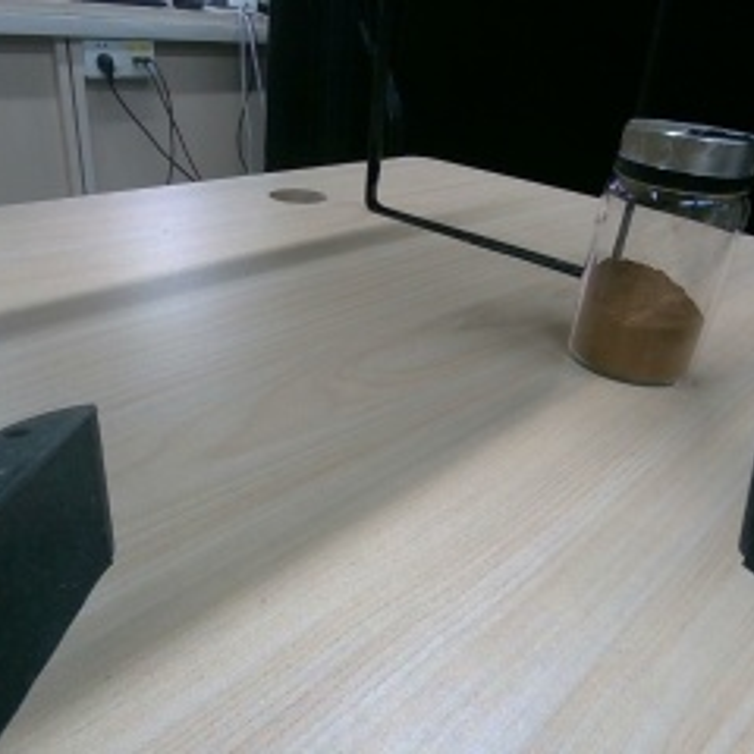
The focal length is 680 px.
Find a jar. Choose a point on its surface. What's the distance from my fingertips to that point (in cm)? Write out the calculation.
Where the fingertips would meet: at (428, 422), depth ≈ 11.4 cm
Jar: at (673, 212), depth ≈ 27.4 cm
Forward = object depth - fingertip depth = 27.4 - 11.4 = 16.0 cm
Right of the fingertips ≈ 11.3 cm
Down from the fingertips ≈ -7.4 cm
Distance = √(forward² + right² + down²) = √(16.0² + 11.3² + (-7.4)²) = 20.9 cm
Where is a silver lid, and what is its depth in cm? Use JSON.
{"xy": [683, 149], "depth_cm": 26.1}
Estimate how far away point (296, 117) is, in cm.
157.3
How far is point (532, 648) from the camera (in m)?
0.173
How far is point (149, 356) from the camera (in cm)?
29.6
